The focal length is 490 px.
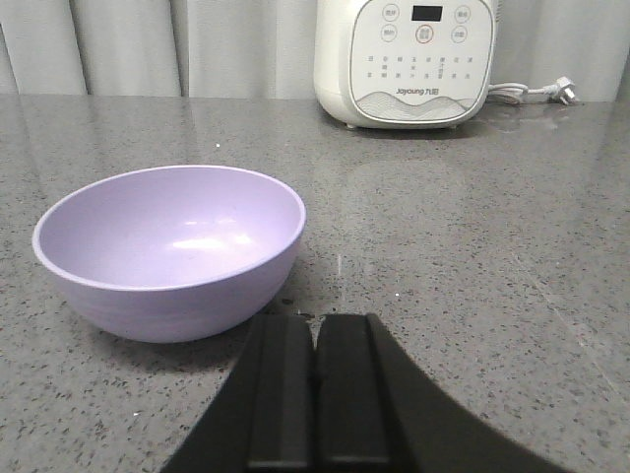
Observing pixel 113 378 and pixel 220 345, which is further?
pixel 220 345

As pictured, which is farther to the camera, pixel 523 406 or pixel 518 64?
pixel 518 64

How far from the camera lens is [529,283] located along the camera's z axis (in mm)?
311

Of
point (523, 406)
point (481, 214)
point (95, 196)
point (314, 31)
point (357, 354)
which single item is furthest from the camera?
point (314, 31)

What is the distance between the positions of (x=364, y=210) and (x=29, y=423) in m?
0.265

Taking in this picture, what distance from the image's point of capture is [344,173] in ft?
1.518

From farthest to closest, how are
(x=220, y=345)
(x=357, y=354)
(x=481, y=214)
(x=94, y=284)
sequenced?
(x=481, y=214) > (x=220, y=345) > (x=94, y=284) > (x=357, y=354)

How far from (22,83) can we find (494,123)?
64.4 cm

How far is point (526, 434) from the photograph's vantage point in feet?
0.696

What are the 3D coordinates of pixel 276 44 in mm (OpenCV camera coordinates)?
(-53, -246, 685)

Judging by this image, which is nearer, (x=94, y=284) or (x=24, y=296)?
(x=94, y=284)

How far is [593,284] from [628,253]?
5.9 centimetres

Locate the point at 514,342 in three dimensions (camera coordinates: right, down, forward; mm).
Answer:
(107, 66, 262)

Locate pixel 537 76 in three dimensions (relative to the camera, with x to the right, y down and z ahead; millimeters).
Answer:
(329, -212, 721)

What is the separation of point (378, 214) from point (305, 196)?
6.7cm

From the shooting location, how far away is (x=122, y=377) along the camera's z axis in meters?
0.235

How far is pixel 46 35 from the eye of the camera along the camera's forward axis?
659 mm

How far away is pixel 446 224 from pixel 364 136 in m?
0.214

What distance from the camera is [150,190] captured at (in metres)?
0.309

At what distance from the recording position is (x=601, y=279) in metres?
0.317

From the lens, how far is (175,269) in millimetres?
295

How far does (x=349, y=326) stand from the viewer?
0.106m

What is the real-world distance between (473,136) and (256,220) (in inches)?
14.08
